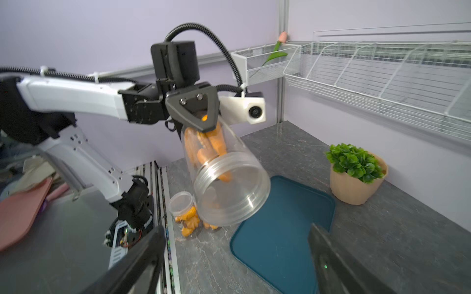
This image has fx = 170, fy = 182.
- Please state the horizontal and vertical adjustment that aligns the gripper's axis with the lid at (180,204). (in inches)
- The gripper should go 5.9in to the left and 9.5in down.
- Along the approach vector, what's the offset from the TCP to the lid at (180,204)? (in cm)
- Approximately 25.6cm.
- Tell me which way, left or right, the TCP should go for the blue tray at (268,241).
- Hmm, right.
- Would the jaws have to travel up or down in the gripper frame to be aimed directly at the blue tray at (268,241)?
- The gripper should go down.
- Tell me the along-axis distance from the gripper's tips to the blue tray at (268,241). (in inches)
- Still 9.0in.
